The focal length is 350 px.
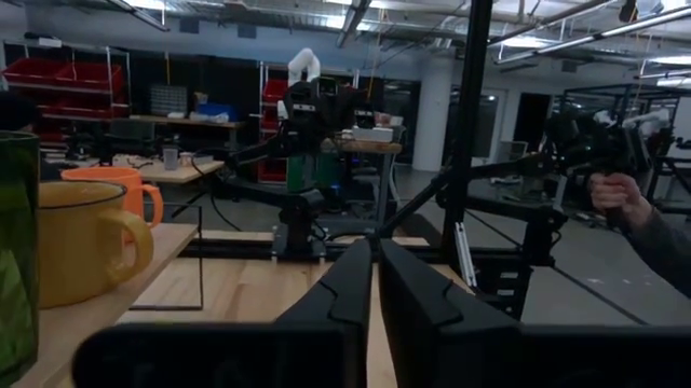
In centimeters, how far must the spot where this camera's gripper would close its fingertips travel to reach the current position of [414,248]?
80.2

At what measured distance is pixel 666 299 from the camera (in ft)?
8.727

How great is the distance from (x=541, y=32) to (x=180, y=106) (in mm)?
4995

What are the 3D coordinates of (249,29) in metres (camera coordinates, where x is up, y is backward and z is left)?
(2.356, -4.852, 1.367)

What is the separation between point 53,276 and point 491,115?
18.083 feet

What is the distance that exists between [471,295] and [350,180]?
3145 mm

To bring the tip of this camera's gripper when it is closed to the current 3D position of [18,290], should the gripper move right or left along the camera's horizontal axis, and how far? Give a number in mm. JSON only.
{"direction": "left", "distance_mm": 227}

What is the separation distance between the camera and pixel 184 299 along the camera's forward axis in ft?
2.027

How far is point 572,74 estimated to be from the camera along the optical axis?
16.557ft

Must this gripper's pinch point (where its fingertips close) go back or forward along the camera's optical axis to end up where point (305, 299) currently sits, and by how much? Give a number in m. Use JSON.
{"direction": "back", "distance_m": 0.042}

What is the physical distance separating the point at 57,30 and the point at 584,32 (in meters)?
6.935

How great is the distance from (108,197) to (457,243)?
691 mm

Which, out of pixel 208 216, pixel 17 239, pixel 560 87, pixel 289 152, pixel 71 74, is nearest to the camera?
pixel 17 239

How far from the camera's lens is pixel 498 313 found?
0.205ft

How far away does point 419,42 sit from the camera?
16.832 ft

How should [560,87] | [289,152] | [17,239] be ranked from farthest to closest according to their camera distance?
[560,87], [289,152], [17,239]

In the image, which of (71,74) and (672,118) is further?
(71,74)

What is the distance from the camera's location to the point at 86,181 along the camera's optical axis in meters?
0.391

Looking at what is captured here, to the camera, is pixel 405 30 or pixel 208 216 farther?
pixel 405 30

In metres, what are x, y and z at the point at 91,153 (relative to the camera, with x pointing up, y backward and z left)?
(0.310, -2.403, 1.782)

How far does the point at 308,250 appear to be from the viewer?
82.6cm

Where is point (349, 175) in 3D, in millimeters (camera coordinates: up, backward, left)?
(208, -3178, -13)

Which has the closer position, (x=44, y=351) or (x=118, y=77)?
(x=44, y=351)

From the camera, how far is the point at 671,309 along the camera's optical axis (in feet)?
8.180

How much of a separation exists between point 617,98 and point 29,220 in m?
6.167

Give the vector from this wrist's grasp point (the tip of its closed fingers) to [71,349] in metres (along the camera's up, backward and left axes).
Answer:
(-0.097, -0.155, 0.221)

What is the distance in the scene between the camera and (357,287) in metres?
0.072
